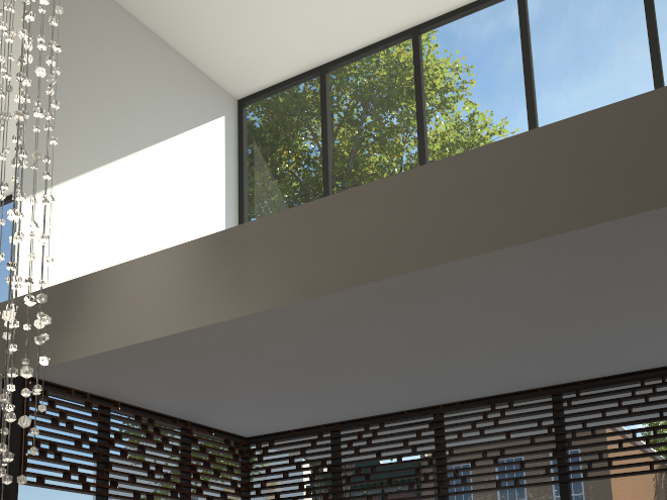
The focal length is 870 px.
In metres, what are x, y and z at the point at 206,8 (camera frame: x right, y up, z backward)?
(-0.97, 1.80, -7.23)

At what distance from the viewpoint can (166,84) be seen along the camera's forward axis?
24.3ft

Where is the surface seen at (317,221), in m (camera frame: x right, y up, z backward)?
(-0.08, 0.13, -4.34)

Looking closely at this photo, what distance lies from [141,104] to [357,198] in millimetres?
3326

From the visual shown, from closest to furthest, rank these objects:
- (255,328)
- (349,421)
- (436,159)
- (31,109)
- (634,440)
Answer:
(255,328), (634,440), (31,109), (349,421), (436,159)

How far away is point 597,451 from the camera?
214 inches

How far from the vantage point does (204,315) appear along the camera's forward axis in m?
4.53

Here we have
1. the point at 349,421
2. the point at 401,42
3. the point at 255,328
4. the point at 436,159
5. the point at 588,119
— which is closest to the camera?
the point at 588,119

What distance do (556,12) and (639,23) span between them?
0.64m

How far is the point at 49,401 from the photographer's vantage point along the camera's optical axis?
5.30 m

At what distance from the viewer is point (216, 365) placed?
5.12 m

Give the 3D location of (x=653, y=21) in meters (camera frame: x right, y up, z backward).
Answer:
(2.17, 1.50, -6.40)

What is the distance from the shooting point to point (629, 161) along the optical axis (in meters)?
3.61

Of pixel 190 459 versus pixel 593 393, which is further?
pixel 190 459

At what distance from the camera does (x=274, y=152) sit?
25.9ft

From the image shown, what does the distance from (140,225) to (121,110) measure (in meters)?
0.86

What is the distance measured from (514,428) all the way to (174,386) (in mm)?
2312

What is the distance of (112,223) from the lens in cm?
639

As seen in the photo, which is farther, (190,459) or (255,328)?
(190,459)

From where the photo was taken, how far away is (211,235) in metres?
4.69

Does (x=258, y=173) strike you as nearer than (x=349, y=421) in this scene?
No

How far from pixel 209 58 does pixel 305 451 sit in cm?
340

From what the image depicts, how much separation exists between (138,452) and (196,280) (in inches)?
69.9
